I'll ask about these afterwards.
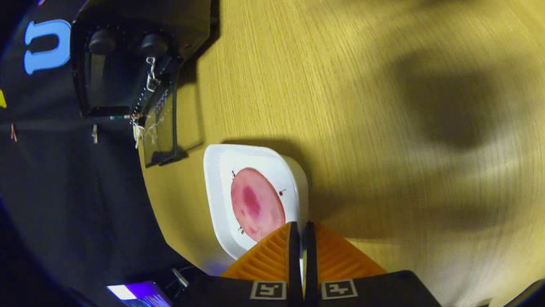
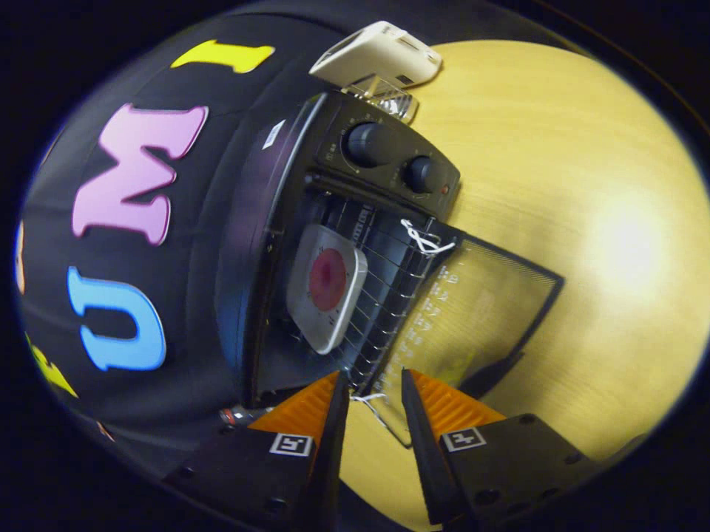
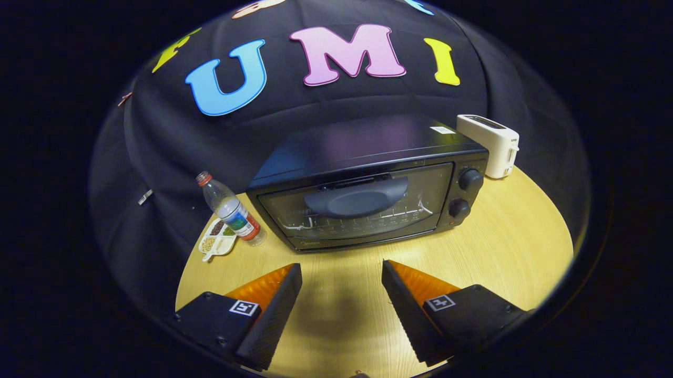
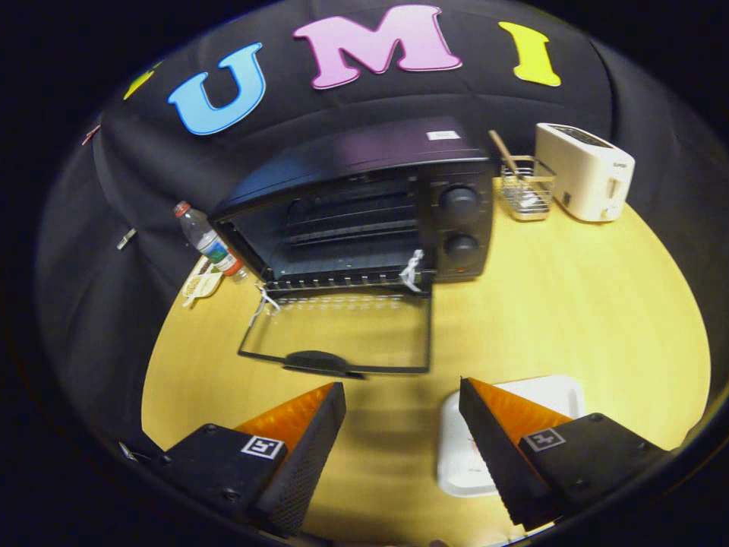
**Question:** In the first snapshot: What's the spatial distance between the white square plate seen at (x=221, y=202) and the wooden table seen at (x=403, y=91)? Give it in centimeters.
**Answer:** 22.9

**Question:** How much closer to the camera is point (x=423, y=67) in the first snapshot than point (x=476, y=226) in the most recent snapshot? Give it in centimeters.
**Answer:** 13.3

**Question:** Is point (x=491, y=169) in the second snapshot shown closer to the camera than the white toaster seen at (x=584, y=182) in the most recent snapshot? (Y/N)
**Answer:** Y

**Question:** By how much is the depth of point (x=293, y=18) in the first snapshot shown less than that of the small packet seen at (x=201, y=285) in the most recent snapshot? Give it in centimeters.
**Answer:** 35.9

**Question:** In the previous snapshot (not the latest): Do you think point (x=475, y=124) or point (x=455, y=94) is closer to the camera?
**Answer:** point (x=475, y=124)

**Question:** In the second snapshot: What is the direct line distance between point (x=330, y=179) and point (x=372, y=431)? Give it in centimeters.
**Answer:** 35.2

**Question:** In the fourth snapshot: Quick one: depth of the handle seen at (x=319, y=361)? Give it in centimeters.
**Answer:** 27.2

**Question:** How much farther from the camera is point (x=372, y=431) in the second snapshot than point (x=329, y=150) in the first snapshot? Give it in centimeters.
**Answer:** 11.0

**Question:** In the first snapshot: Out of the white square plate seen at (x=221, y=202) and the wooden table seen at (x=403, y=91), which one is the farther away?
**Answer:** white square plate

